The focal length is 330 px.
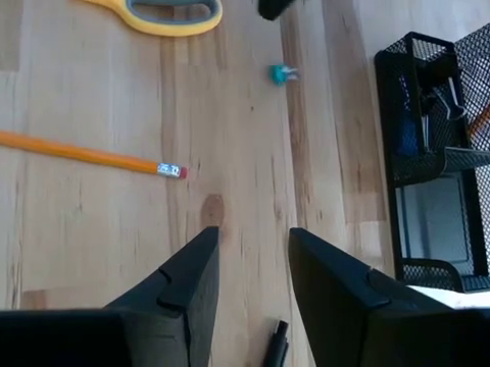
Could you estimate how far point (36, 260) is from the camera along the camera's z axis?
17.5 cm

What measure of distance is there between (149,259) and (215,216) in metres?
0.05

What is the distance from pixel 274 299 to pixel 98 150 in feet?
0.50

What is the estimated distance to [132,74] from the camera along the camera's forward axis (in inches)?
8.40

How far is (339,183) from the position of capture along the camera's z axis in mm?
268

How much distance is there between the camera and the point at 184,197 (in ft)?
0.70

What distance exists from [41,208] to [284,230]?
158mm

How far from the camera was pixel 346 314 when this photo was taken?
0.07 meters

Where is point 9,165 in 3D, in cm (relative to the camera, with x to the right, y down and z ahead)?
(-13.2, -1.0, 17.6)

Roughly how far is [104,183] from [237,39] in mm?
146

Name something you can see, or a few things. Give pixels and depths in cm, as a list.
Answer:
- pencil [39,145]: 18.2 cm

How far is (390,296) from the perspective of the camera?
65 mm

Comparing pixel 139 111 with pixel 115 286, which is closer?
pixel 115 286

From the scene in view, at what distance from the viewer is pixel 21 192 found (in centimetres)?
17.7

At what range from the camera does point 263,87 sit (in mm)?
253

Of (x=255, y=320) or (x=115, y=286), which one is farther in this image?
(x=255, y=320)

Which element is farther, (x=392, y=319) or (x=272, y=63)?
(x=272, y=63)

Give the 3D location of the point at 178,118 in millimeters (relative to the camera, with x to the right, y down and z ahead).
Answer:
(-46, -44, 222)
